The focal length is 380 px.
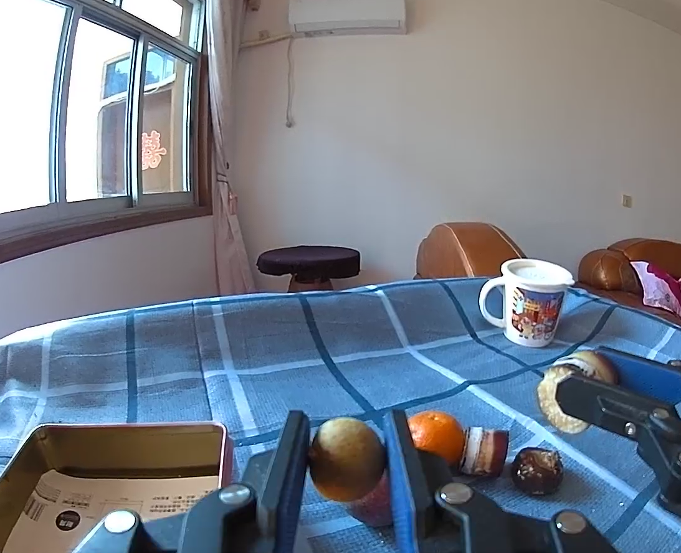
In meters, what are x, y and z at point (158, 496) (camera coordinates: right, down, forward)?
(-0.120, 0.138, 0.196)

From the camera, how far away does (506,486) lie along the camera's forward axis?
210 millimetres

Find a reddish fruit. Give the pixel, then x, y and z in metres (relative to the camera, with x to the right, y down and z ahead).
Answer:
(374, 507), at (0.018, 0.120, 0.173)

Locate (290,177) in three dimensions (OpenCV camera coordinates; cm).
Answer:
(-33.7, -67.7, 252.7)

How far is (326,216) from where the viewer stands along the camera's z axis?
255.3cm

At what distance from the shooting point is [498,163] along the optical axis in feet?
7.656

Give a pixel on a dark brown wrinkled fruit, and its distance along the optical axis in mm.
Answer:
[536,469], 198 mm

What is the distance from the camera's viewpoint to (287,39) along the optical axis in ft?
7.620

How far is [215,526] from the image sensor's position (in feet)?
0.199

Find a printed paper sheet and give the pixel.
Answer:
(106,507)

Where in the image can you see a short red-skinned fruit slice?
[484, 451]

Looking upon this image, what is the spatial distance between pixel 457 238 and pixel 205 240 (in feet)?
4.990

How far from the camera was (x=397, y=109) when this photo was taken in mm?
2354

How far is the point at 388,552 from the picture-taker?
0.541 feet

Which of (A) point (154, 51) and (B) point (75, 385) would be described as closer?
(B) point (75, 385)

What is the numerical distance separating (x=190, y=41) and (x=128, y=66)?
0.707m

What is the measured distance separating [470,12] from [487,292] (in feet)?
8.642

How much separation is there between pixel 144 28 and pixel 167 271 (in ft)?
4.320

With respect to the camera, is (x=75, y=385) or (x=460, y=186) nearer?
(x=75, y=385)

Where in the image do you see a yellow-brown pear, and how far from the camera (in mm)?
[346,466], 100 mm

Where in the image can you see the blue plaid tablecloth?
(293, 348)

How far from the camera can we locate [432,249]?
5.928 feet

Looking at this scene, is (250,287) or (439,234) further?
(250,287)
